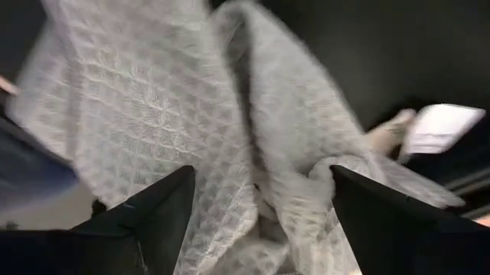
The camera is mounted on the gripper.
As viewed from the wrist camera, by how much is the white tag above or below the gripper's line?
Up 1.6 cm

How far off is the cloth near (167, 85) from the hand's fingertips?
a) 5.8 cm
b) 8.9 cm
a

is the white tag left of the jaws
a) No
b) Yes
a

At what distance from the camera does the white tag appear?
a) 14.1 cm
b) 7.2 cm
a

